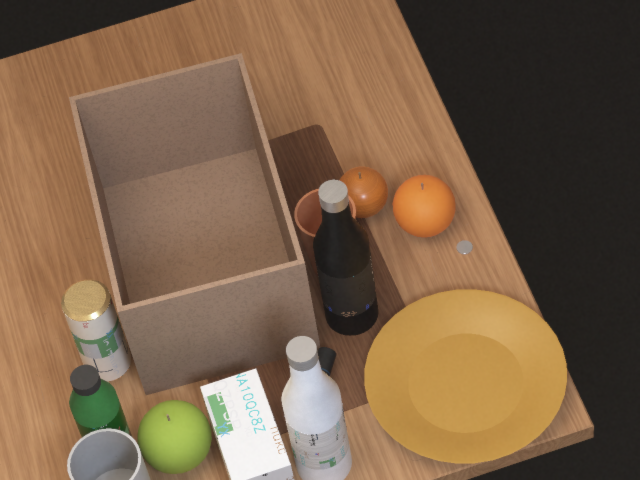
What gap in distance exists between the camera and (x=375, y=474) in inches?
81.41

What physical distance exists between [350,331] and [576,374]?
37.84 inches

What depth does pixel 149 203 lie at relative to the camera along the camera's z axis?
2.30 metres

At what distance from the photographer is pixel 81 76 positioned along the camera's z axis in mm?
2426

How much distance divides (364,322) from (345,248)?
14.0 cm

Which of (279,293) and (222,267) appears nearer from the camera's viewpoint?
(279,293)

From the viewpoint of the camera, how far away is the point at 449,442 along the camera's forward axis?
2.07 m

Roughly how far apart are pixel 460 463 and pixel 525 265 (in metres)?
1.14

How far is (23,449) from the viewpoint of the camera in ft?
6.98

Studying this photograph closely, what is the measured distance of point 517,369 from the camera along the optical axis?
2119 mm

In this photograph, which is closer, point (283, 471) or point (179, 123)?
point (283, 471)

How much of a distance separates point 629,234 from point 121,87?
124.7 cm

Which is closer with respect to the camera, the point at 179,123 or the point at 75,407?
the point at 75,407

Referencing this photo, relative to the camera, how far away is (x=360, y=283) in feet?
6.87

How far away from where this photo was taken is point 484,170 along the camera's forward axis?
3.29m

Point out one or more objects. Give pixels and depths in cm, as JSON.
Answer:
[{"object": "plate", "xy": [465, 376], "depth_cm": 212.0}]

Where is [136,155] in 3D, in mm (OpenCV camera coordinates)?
(-215, -99, 2284)

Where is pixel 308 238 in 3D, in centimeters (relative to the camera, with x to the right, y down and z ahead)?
(-1.3, -0.2, 213.8)
